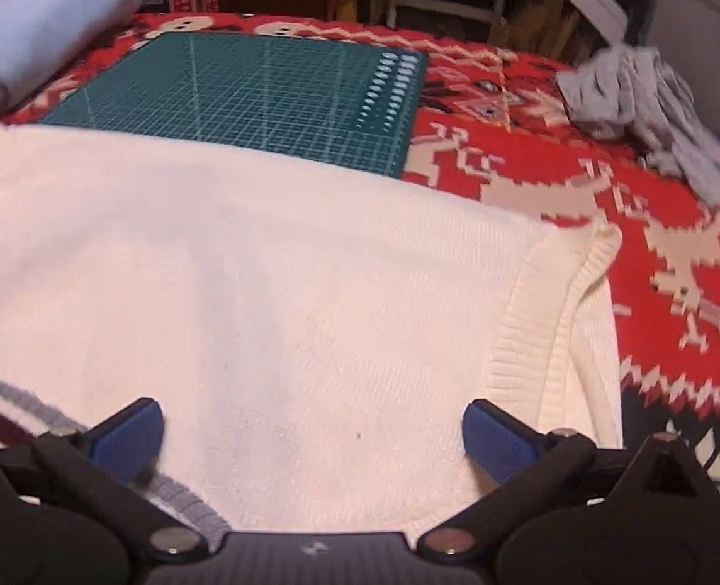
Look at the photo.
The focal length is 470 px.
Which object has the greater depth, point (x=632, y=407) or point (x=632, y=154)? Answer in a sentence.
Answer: Point (x=632, y=154) sits farther back.
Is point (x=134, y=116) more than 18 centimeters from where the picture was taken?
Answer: Yes.
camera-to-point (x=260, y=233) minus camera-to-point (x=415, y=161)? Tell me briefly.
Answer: Something like -8.0 centimeters.
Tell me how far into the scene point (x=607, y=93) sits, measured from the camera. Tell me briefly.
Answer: Somewhere near 34.8 centimeters.
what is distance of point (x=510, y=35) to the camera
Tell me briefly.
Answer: Roughly 147.0 centimeters.
